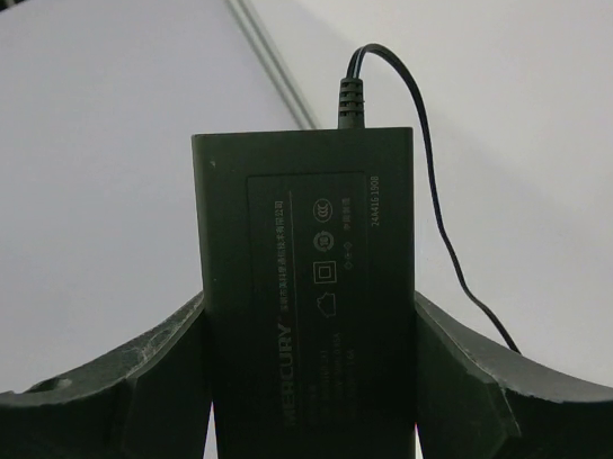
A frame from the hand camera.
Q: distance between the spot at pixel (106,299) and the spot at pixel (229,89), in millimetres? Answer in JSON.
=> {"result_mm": 341}
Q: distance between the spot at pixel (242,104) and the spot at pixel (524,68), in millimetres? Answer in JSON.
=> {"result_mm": 372}
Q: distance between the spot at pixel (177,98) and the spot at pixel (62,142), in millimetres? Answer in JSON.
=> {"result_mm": 162}
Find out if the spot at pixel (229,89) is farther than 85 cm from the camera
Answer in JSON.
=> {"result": false}
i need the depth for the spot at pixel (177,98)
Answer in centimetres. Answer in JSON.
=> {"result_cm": 62.5}
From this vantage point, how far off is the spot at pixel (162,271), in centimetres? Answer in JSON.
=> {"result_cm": 61.5}
